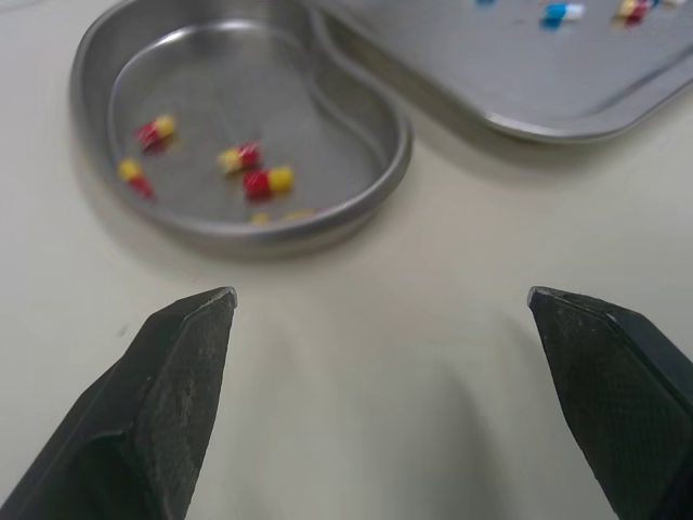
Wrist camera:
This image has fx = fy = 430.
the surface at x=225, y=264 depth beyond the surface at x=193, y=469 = 6.5 cm
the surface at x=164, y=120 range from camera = 16.9 cm
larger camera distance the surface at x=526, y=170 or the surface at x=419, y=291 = the surface at x=526, y=170
